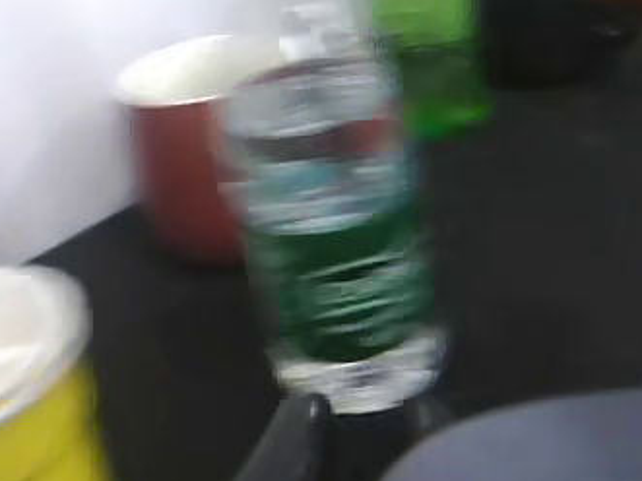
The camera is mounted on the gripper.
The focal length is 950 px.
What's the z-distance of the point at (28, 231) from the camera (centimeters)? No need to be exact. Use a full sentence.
The camera sees the point at (28, 231) at a depth of 44cm.
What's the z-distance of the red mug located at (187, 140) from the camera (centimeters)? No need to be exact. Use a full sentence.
The camera sees the red mug located at (187, 140) at a depth of 38cm.
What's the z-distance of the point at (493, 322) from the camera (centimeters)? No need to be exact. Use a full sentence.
The camera sees the point at (493, 322) at a depth of 34cm.
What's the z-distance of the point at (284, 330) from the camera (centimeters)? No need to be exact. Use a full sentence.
The camera sees the point at (284, 330) at a depth of 31cm.
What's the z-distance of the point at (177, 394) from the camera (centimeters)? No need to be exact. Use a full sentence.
The camera sees the point at (177, 394) at a depth of 34cm.
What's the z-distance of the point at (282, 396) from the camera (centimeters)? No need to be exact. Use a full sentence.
The camera sees the point at (282, 396) at a depth of 33cm.
